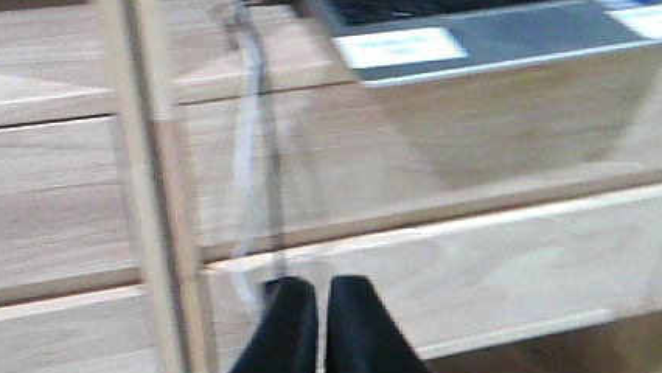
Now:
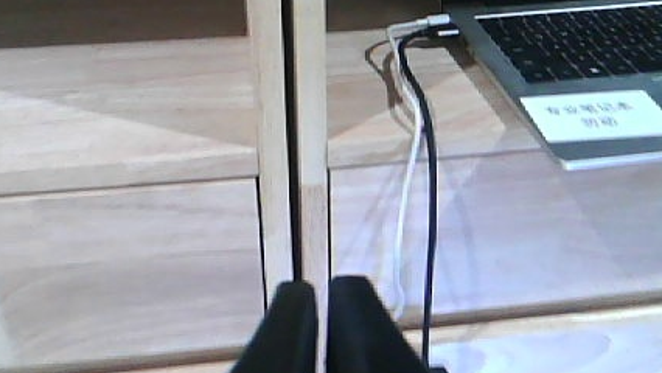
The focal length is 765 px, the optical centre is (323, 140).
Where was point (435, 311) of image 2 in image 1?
[288, 229]
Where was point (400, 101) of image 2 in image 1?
[239, 47]
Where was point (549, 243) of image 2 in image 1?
[377, 162]
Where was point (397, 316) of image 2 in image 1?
[253, 236]
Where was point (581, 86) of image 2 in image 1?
[389, 26]
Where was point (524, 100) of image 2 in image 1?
[341, 39]
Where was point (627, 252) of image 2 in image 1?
[444, 168]
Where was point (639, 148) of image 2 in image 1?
[429, 68]
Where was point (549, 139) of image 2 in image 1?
[358, 66]
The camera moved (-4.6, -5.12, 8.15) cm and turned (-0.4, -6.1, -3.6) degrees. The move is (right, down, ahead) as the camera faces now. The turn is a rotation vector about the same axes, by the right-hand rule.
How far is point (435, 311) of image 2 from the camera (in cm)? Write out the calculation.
Match in image 1: (288, 229)
Lens distortion: small
Corrected for the turn = (288, 229) rotated by (0.4, 6.1, 3.6) degrees = (364, 224)
Shift in y = 224 - 311 = -87 px
Pixels from centre = 224 - 140 = 84 px
Depth = (focal length × move down - pixels from centre × move ahead) / shift = (765 × (-5.12) - 84 × 8.15) / (-87) = (-3916.8 - 684.6) / (-87) = -4601.4 / (-87) = 52.9 cm
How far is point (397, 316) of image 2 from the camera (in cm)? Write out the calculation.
Match in image 1: (253, 236)
Lens distortion: small
Corrected for the turn = (253, 236) rotated by (0.4, 6.1, 3.6) degrees = (329, 228)
Shift in y = 228 - 316 = -88 px
Pixels from centre = 228 - 140 = 88 px
Depth = (focal length × move down - pixels from centre × move ahead) / shift = (765 × (-5.12) - 88 × 8.15) / (-88) = (-3916.8 - 717.2) / (-88) = -4634 / (-88) = 52.7 cm
